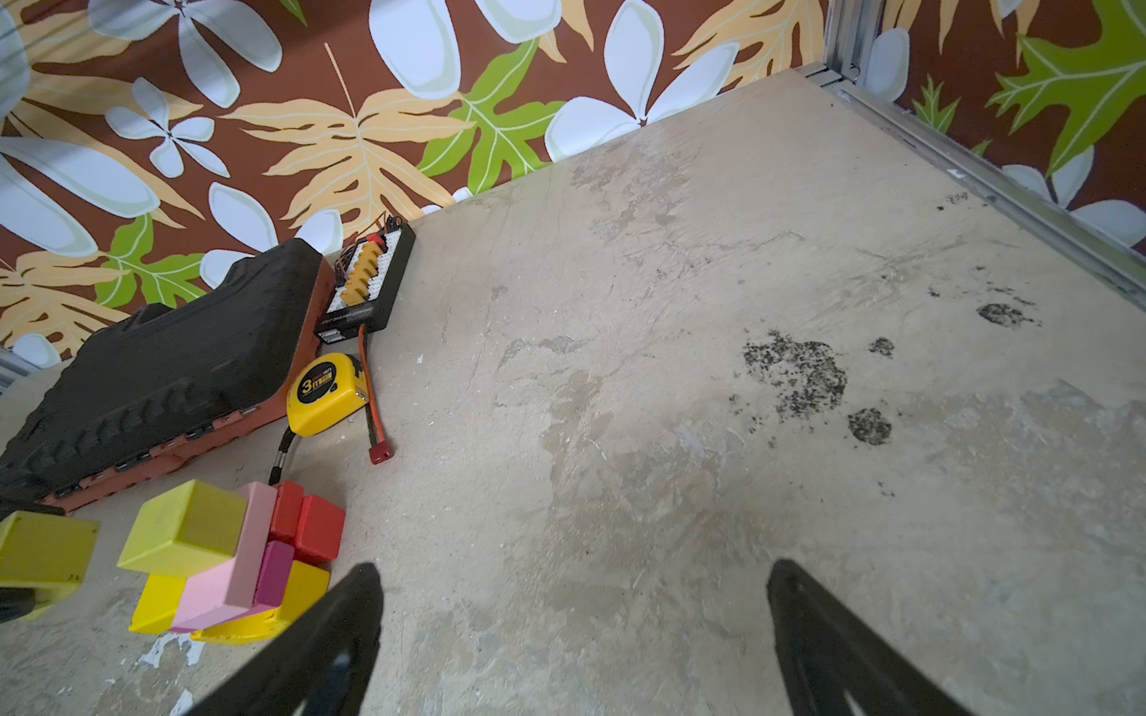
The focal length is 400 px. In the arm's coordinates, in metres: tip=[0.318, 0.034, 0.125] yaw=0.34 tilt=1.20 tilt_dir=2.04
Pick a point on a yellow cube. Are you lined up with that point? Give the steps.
Yellow cube: at (188, 523)
Spot straight below the gripper: (650, 650)
Error right in the picture ≈ -0.193 m
Error up in the picture ≈ 0.044 m
Picture right, in the arm's axes = (cos(yaw), sin(yaw)) = (cos(0.34), sin(0.34)) = (0.943, 0.333)
Picture up, in the arm's axes = (-sin(yaw), cos(yaw)) = (-0.333, 0.943)
Move = error right * picture right + error up * picture up = -0.193 * (0.943, 0.333) + 0.044 * (-0.333, 0.943) = (-0.197, -0.023) m
New position = tip + move = (0.318, 0.034) + (-0.197, -0.023) = (0.121, 0.011) m
Distance to move = sqrt((-0.197)^2 + (-0.023)^2) = 0.198 m
Lined up (within 0.02 m)? 0.198 >= 0.02, so no
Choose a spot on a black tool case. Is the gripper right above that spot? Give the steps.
Black tool case: at (169, 369)
Spot straight below the gripper: (650, 650)
Error right in the picture ≈ -0.365 m
Error up in the picture ≈ 0.189 m
Picture right, in the arm's axes = (cos(yaw), sin(yaw)) = (cos(0.34), sin(0.34)) = (0.943, 0.333)
Picture up, in the arm's axes = (-sin(yaw), cos(yaw)) = (-0.333, 0.943)
Move = error right * picture right + error up * picture up = -0.365 * (0.943, 0.333) + 0.189 * (-0.333, 0.943) = (-0.407, 0.057) m
New position = tip + move = (0.318, 0.034) + (-0.407, 0.057) = (-0.089, 0.091) m
Distance to move = sqrt((-0.407)^2 + 0.057^2) = 0.411 m
Lined up (within 0.02 m)? 0.411 >= 0.02, so no
